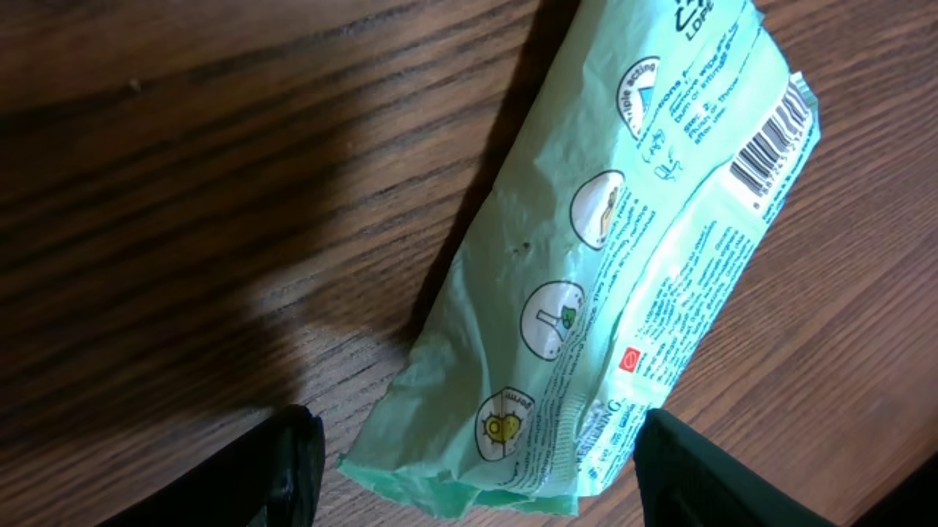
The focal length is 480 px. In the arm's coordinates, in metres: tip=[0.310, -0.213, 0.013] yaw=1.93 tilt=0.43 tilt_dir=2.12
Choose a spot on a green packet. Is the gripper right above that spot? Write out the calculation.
Green packet: at (669, 136)
Going straight down, the gripper lands at: (466, 432)
Gap right in the image ≈ 0.040 m
Gap up in the image ≈ 0.056 m
Image right, in the arm's axes = (cos(yaw), sin(yaw)) = (cos(1.93), sin(1.93)) = (-0.352, 0.936)
Image up, in the arm's axes = (-sin(yaw), cos(yaw)) = (-0.936, -0.352)
Move = gap right × image right + gap up × image up = 0.040 × (-0.352, 0.936) + 0.056 × (-0.936, -0.352) = (-0.066, 0.018) m
Goal = tip + move = (0.310, -0.213) + (-0.066, 0.018) = (0.244, -0.195) m
Length of the move = √((-0.066)² + 0.018²) = 0.068 m
Lined up (within 0.02 m)? 0.068 ≥ 0.02, so no
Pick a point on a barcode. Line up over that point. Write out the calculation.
Barcode: at (759, 160)
Going straight down, the gripper lands at: (466, 432)
Gap right in the image ≈ 0.068 m
Gap up in the image ≈ 0.050 m
Image right, in the arm's axes = (cos(yaw), sin(yaw)) = (cos(1.93), sin(1.93)) = (-0.352, 0.936)
Image up, in the arm's axes = (-sin(yaw), cos(yaw)) = (-0.936, -0.352)
Move = gap right × image right + gap up × image up = 0.068 × (-0.352, 0.936) + 0.050 × (-0.936, -0.352) = (-0.071, 0.046) m
Goal = tip + move = (0.310, -0.213) + (-0.071, 0.046) = (0.239, -0.167) m
Length of the move = √((-0.071)² + 0.046²) = 0.085 m
Lined up already (within 0.02 m)? 0.085 ≥ 0.02, so no
